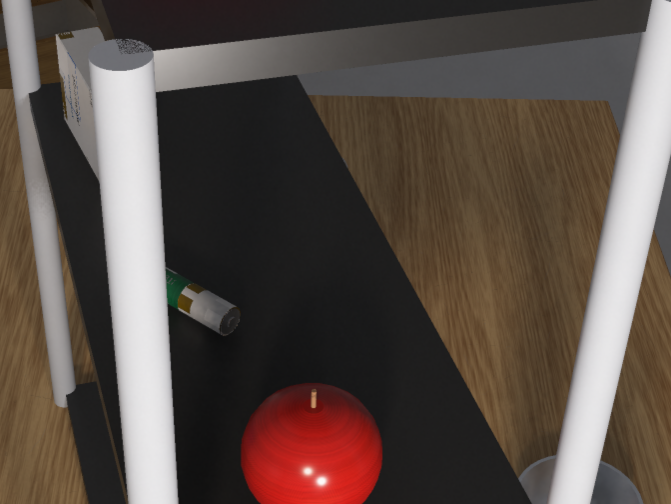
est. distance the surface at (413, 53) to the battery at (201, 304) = 13.7 inches
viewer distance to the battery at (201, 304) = 30.1 inches
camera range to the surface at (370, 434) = 25.1 inches
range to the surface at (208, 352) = 29.8 inches
